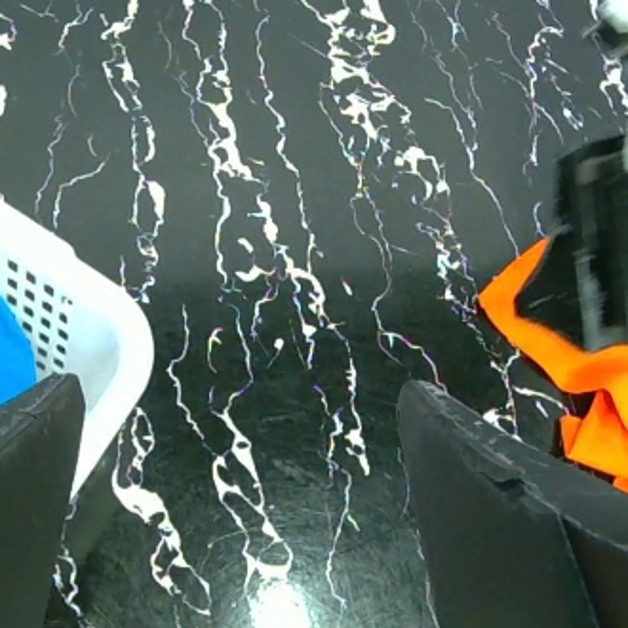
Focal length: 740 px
[request] Left or right of the claw is the white basket at column 88, row 330? Return JSON.
[reply] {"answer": "left"}
[request] From the camera, how far is the white basket at column 88, row 330 (cm)? Return JSON.
[reply] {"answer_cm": 34.2}
